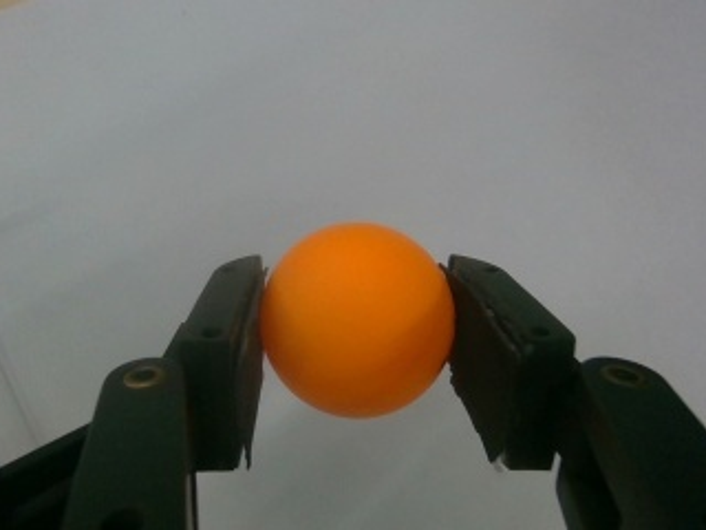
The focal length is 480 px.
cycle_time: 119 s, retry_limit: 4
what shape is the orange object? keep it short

round, like a sphere

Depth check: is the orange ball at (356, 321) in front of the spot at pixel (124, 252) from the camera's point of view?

yes

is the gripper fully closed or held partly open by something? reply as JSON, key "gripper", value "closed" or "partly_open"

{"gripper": "partly_open"}

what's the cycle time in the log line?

The cycle time is 119 s.

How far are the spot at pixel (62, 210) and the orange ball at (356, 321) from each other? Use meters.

0.176 meters

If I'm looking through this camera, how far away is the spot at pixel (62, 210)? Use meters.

0.199 meters

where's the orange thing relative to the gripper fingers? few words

between the two fingers

